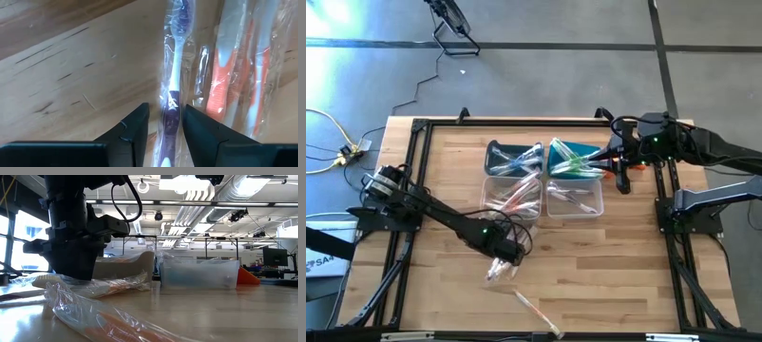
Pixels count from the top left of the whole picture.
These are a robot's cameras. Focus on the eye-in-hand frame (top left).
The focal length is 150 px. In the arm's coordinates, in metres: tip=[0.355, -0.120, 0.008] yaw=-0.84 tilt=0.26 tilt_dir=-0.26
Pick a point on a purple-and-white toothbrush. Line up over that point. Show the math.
Purple-and-white toothbrush: pixel (174, 69)
Spot straight below the gripper: (164, 110)
Gap right in the picture ≈ 0.005 m
Gap up in the picture ≈ 0.031 m
Picture right, in the arm's axes = (cos(yaw), sin(yaw)) = (cos(-0.84), sin(-0.84)) = (0.667, -0.745)
Picture up, in the arm's axes = (-sin(yaw), cos(yaw)) = (0.745, 0.667)
Move = gap right * picture right + gap up * picture up = 0.005 * (0.667, -0.745) + 0.031 * (0.745, 0.667) = (0.026, 0.017) m
Goal = tip + move = (0.355, -0.120) + (0.026, 0.017) = (0.381, -0.103) m
Length of the move = sqrt(0.026^2 + 0.017^2) = 0.031 m
Lined up already (within 0.02 m)? 0.031 >= 0.02, so no
